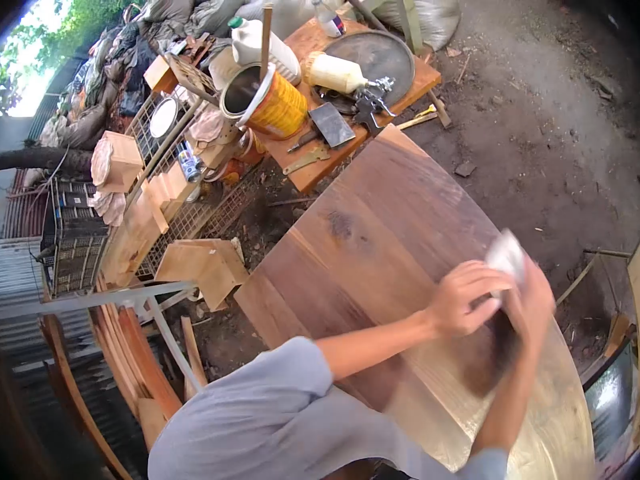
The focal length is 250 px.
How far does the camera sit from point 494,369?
33.1 cm

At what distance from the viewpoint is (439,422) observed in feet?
1.248

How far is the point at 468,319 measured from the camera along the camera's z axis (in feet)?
0.922

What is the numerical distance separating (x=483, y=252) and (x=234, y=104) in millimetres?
866

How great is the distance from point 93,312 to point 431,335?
2938 millimetres

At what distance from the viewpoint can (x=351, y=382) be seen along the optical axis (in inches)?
18.31

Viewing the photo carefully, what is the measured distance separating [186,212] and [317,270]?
1352 mm

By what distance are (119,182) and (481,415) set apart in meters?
1.346

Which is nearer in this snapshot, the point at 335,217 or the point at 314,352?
the point at 314,352

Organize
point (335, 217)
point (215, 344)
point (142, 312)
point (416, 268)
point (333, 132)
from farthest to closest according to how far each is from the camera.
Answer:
point (215, 344) → point (142, 312) → point (333, 132) → point (335, 217) → point (416, 268)

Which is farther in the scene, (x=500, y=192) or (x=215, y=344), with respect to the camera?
(x=215, y=344)

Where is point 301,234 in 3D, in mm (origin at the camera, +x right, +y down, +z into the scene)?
(-38, -11, 511)

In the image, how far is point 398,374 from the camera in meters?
0.424

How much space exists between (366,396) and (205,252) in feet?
4.692

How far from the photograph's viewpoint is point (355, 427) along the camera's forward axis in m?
0.264

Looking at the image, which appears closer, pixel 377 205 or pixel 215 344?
pixel 377 205

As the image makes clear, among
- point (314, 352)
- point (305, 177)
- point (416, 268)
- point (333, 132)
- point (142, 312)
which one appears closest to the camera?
point (314, 352)

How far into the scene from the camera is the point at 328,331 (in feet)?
1.613

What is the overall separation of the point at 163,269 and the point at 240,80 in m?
1.379

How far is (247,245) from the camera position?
1.719m

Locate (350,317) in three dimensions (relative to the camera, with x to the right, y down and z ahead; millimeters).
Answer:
(60, 152, 466)

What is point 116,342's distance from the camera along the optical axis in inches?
61.06

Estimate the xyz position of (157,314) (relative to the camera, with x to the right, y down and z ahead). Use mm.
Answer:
(-1234, 545, 1503)
